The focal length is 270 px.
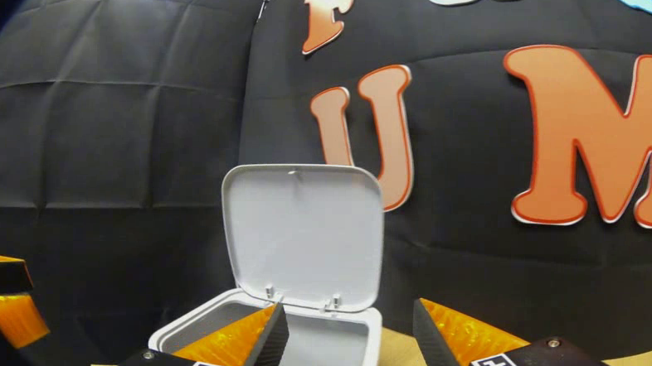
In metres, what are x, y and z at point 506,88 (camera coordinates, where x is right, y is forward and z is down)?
(0.277, 0.318, -0.170)

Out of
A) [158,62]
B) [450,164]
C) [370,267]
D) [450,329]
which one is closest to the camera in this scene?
[450,329]

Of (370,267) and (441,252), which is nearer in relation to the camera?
(370,267)

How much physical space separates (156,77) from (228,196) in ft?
1.98

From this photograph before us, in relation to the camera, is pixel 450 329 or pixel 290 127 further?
pixel 290 127

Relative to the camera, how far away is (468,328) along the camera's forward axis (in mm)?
94

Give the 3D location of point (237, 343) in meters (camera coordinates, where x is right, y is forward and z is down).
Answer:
(-0.042, 0.096, 0.083)

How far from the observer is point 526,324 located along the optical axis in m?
0.31

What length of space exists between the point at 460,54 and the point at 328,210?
37.8 cm

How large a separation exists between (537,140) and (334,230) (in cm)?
32.3

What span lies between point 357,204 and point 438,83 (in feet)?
1.01

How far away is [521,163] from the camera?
0.32 metres

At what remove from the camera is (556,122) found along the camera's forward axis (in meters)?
0.26

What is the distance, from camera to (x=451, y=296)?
425mm

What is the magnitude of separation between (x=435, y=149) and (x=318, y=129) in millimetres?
300

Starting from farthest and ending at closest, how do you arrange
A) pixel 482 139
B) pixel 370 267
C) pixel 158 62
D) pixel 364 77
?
1. pixel 158 62
2. pixel 364 77
3. pixel 482 139
4. pixel 370 267

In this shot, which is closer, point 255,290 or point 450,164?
point 255,290

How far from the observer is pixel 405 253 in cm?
49.4

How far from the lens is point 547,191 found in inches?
11.16

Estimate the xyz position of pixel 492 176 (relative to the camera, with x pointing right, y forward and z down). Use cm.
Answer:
(25.8, 35.5, -1.2)

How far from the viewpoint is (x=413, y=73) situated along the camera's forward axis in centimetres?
43.8

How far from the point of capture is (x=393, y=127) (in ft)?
1.48

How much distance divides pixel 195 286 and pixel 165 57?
78.5cm
